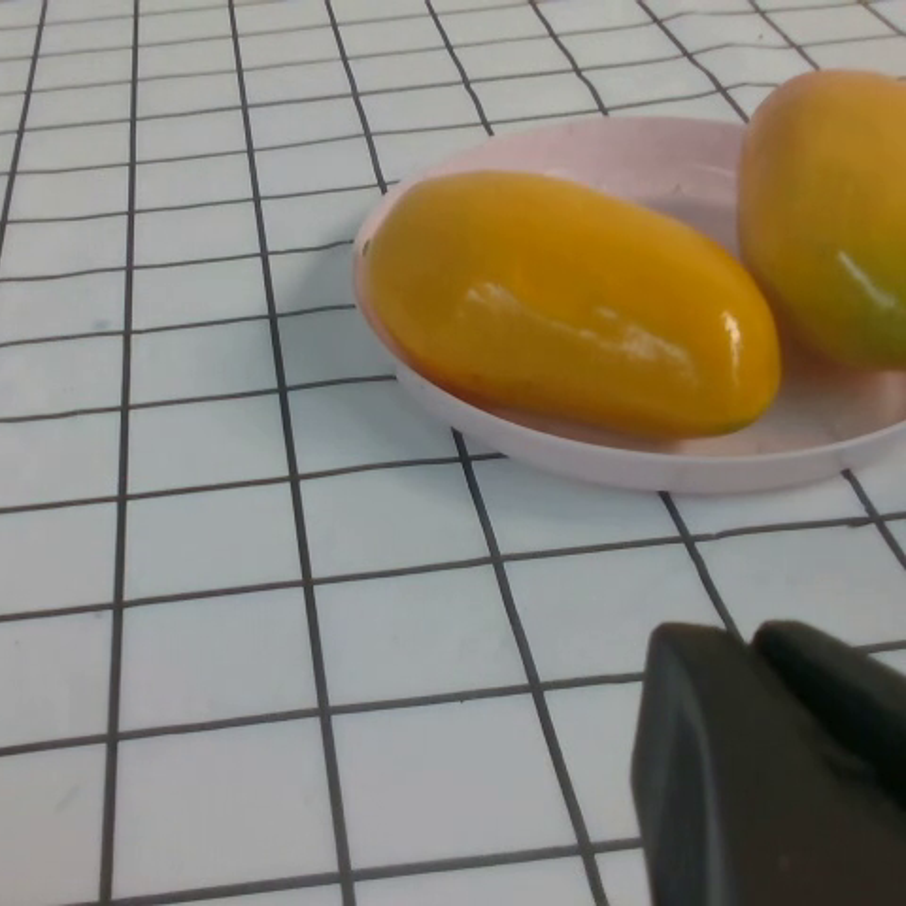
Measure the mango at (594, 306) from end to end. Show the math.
Real size ≈ 11.4 cm
Edges: (362, 264), (776, 339)
Size in pixels = √((776 - 362)² + (339 - 264)²) = 421 px
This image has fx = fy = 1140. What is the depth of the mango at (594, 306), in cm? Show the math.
Depth = focal length × real size / size in pixels = 1140 × 11.4 / 421 = 30.9 cm
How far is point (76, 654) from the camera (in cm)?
27.5
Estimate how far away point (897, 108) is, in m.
0.315
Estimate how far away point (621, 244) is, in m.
0.293
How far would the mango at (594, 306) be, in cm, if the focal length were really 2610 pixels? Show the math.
Depth = focal length × real size / size in pixels = 2610 × 11.4 / 421 = 70.7 cm
